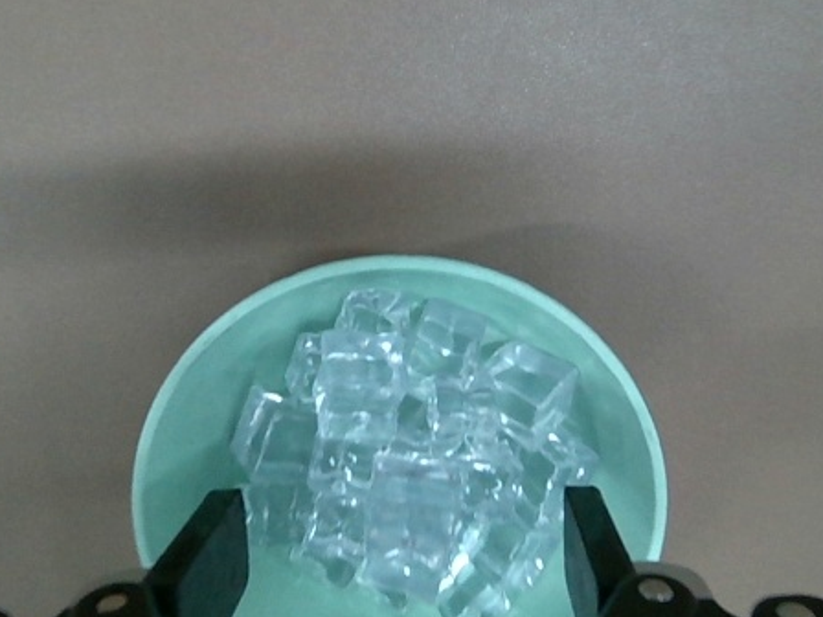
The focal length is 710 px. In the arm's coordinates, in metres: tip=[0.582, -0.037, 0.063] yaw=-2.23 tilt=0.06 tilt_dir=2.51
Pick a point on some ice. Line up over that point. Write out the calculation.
Ice: pixel (410, 471)
Spot straight below the gripper: (411, 437)
Error right in the picture ~ -0.001 m
Error up in the picture ~ -0.011 m
Picture right, in the arm's axes = (cos(yaw), sin(yaw)) = (cos(-2.23), sin(-2.23)) = (-0.612, -0.790)
Picture up, in the arm's axes = (-sin(yaw), cos(yaw)) = (0.790, -0.612)
Move = error right * picture right + error up * picture up = -0.001 * (-0.612, -0.790) + (-0.011) * (0.790, -0.612) = (-0.008, 0.008) m
Goal = tip + move = (0.582, -0.037) + (-0.008, 0.008) = (0.574, -0.029) m
Distance to move = sqrt((-0.008)**2 + 0.008**2) = 0.011 m
Lined up before moving (within 0.02 m)? 0.011 < 0.02, so yes
